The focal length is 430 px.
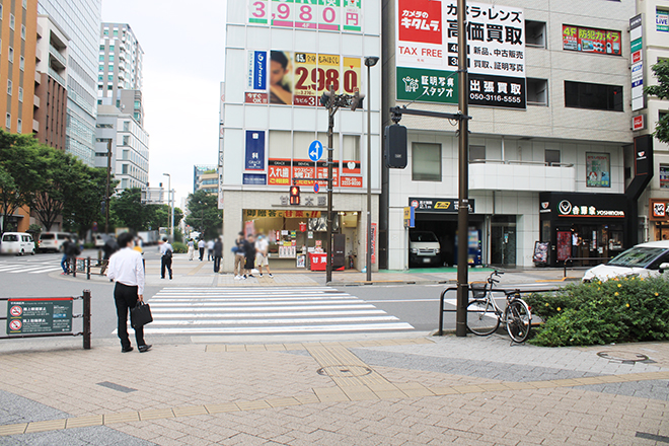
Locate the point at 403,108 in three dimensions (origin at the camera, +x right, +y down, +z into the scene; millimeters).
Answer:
(1573, -2583, 9758)

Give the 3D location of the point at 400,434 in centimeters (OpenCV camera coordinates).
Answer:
(63, 201, 410)

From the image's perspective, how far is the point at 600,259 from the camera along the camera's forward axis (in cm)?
2764

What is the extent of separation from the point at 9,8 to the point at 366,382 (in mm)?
20156

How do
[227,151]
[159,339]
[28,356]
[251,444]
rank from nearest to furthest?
[251,444] < [28,356] < [159,339] < [227,151]

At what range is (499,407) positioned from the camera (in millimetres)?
4766

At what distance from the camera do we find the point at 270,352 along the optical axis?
7.41m

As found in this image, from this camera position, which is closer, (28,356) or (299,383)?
(299,383)

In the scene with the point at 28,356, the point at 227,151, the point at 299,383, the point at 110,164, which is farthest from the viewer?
the point at 227,151

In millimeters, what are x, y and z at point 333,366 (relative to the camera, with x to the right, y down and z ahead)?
(-8, 2140, 6430)

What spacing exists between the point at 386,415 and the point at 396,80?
887 inches

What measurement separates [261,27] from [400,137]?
720 inches

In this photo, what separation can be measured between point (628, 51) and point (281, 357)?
107 ft

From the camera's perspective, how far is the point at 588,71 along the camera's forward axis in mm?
27703

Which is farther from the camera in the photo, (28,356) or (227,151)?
(227,151)

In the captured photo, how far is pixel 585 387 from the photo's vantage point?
5.45m

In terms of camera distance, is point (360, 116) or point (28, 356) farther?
point (360, 116)

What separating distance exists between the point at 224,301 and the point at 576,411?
10719mm

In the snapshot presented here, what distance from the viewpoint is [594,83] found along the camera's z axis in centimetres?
2781

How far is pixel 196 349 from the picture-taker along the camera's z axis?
7645 millimetres

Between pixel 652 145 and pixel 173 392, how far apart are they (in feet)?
103

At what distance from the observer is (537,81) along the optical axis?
27.6m

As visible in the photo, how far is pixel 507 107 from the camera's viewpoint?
85.1 ft
